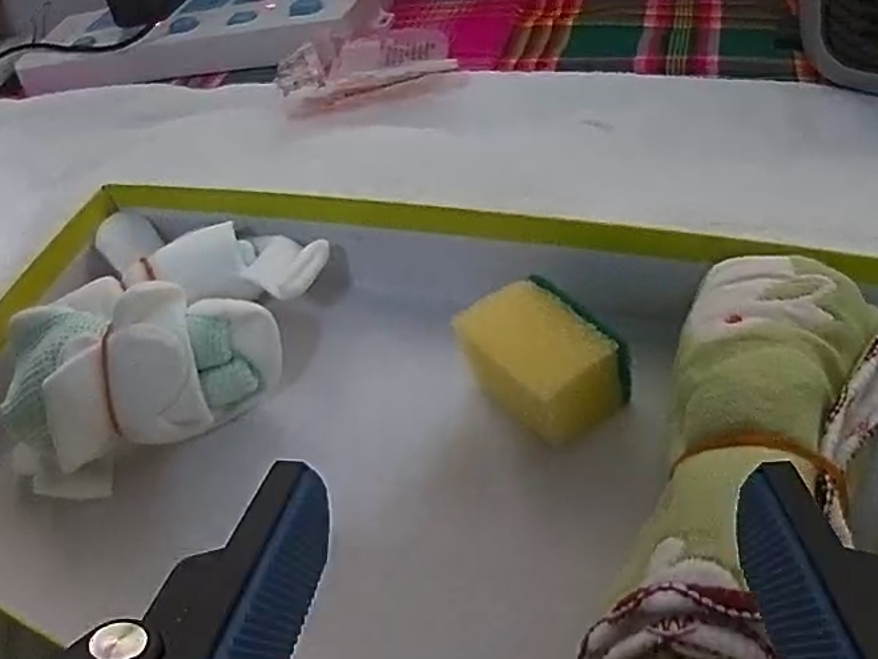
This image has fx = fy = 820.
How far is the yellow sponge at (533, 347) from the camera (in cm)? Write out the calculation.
True span ~ 4.4 cm
Opposite edges: (483, 297), (607, 421)
Span in pixels = sqrt((607 - 483)**2 + (421 - 297)**2) = 175 px
Distance = focal length * true span / span in pixels = 820 * 4.4 / 175 = 20.6 cm
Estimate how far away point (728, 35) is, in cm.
38.8
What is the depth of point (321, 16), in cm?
41.0
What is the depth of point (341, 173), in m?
0.313
